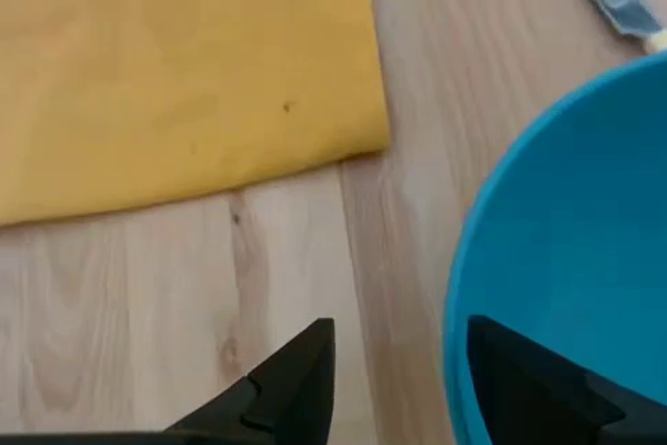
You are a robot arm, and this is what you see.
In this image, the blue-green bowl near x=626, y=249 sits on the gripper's right.
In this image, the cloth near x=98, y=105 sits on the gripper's left.
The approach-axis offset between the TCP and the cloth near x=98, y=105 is 10 centimetres.
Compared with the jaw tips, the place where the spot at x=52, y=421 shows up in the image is lower.
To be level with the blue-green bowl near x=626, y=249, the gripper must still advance 4 centimetres.
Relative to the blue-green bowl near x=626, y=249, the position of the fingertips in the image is lower.
